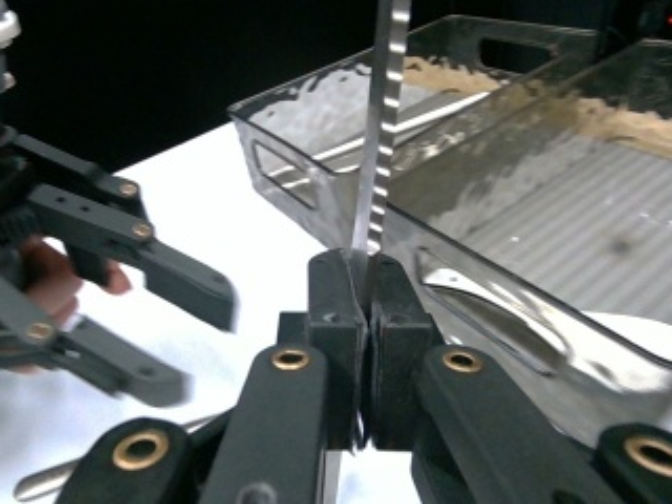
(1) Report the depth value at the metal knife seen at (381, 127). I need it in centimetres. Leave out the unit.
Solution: 8.2
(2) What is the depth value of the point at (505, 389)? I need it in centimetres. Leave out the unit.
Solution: 6.5
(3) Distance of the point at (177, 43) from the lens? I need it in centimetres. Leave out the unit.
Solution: 62.8
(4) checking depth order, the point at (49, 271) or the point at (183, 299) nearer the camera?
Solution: point at (183, 299)
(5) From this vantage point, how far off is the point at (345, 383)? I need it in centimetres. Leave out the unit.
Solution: 7.7
